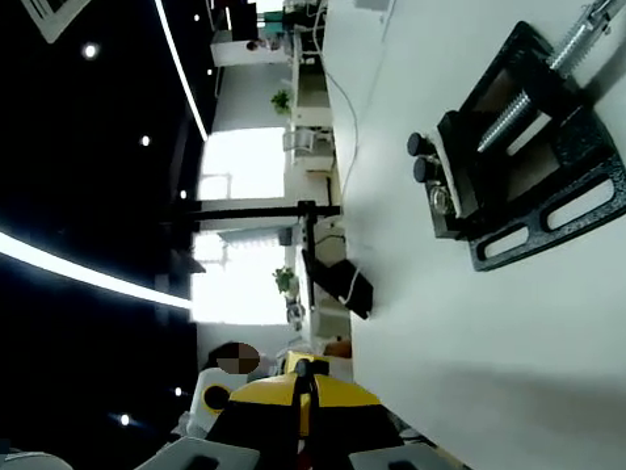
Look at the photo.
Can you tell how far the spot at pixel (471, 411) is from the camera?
184 millimetres
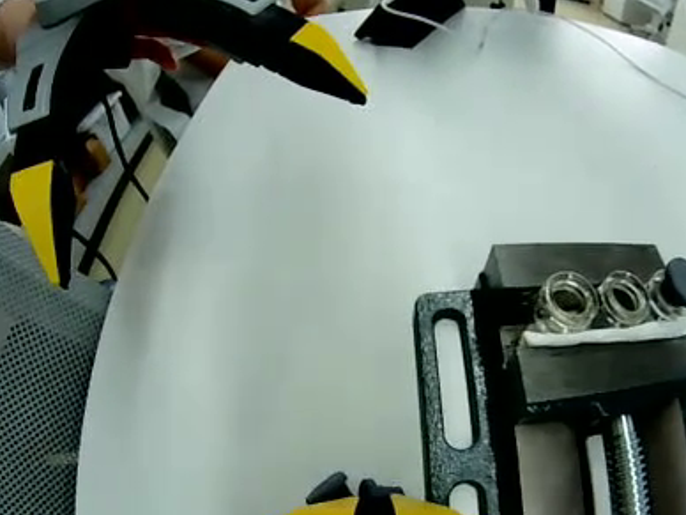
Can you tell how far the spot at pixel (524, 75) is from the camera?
301 millimetres
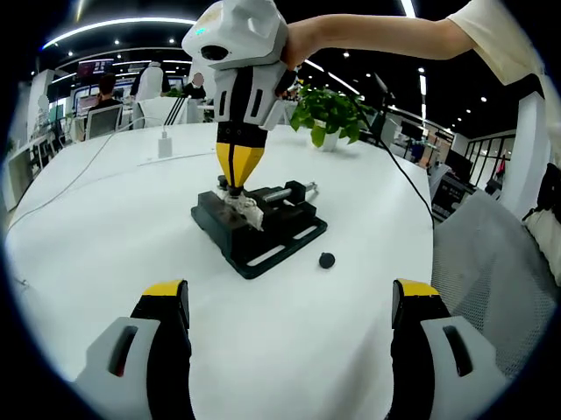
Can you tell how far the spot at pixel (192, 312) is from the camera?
119 millimetres
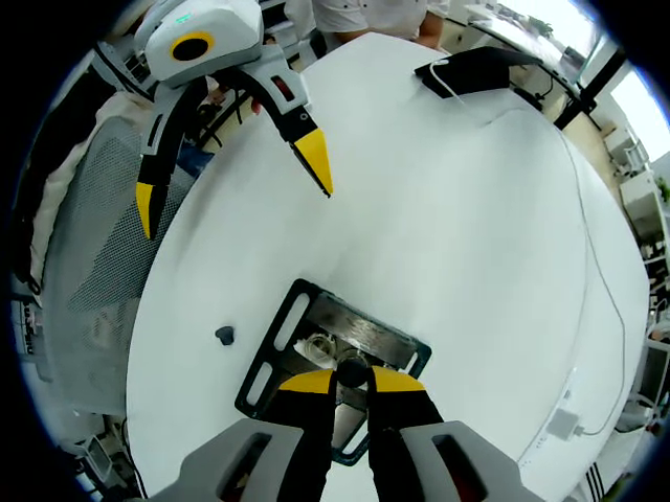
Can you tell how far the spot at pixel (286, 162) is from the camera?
214 millimetres
